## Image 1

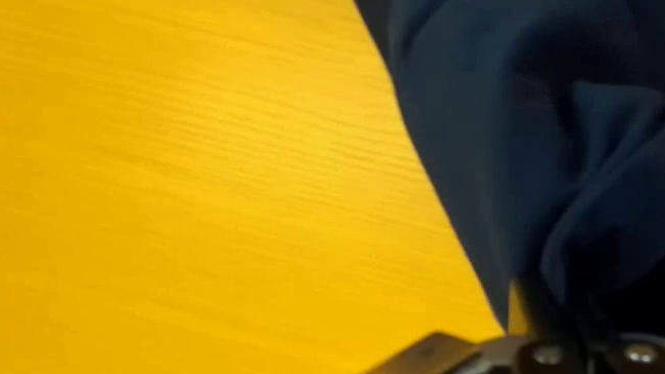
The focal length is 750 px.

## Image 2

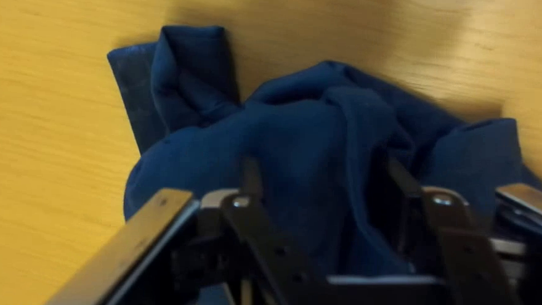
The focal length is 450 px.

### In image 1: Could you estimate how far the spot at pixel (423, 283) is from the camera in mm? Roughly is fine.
Approx. 435 mm

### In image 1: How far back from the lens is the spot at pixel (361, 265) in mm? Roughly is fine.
Approx. 442 mm

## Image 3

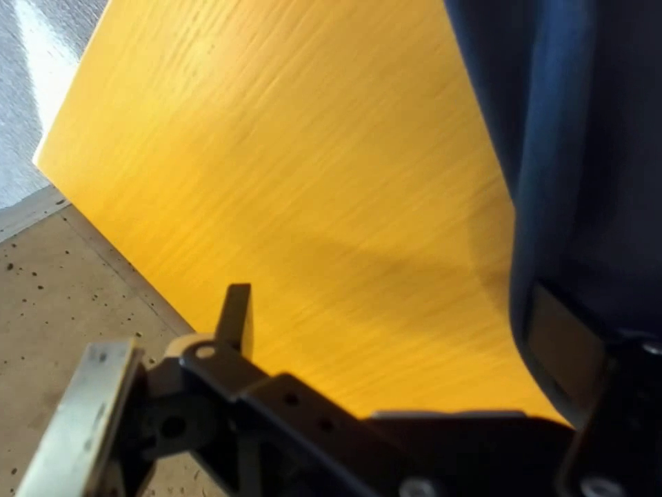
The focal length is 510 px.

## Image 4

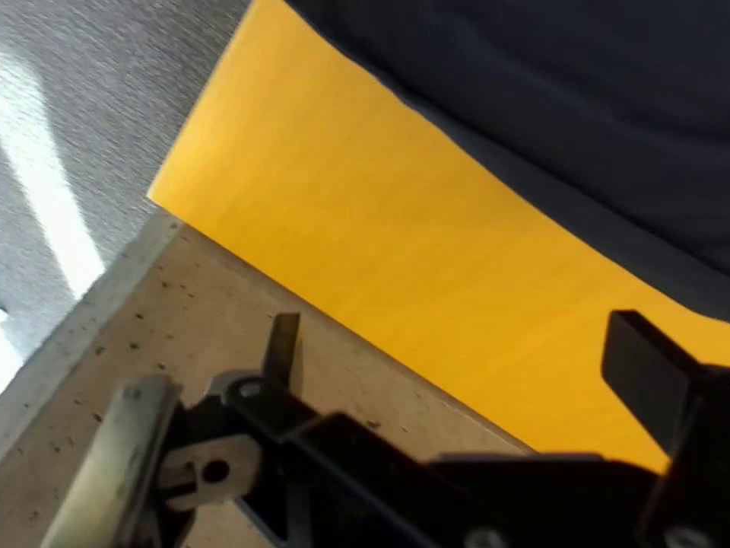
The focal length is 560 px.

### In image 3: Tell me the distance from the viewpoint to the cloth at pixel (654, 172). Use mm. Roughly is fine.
Approx. 160 mm

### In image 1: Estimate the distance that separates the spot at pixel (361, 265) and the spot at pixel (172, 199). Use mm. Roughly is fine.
Approx. 117 mm

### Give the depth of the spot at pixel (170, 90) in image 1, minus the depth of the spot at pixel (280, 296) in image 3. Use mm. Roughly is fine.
160 mm

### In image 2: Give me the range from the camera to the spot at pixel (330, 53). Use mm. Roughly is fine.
Approx. 216 mm

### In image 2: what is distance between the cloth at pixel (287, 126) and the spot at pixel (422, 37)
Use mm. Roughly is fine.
Approx. 81 mm

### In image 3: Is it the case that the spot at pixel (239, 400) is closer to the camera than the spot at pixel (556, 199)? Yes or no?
Yes

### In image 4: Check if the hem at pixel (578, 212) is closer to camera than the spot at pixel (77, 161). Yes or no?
Yes

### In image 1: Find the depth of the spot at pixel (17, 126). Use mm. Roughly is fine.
Approx. 460 mm

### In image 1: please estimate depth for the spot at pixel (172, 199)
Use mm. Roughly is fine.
Approx. 457 mm

